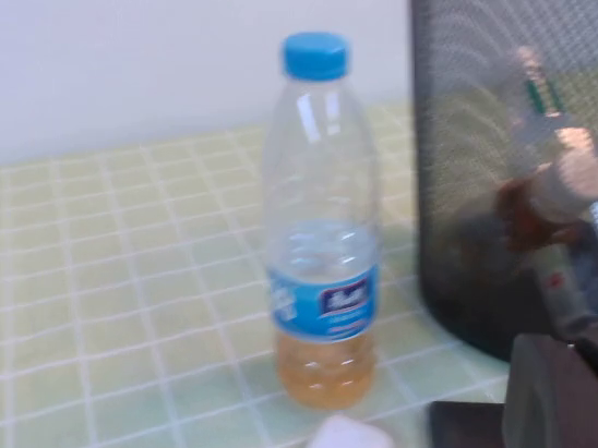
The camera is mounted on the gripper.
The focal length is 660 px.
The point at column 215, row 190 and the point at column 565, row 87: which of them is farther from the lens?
The point at column 215, row 190
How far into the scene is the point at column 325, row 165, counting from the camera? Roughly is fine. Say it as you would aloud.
Three hundred twenty-two millimetres
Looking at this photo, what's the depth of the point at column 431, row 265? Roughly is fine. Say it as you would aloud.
Four hundred seventy-six millimetres
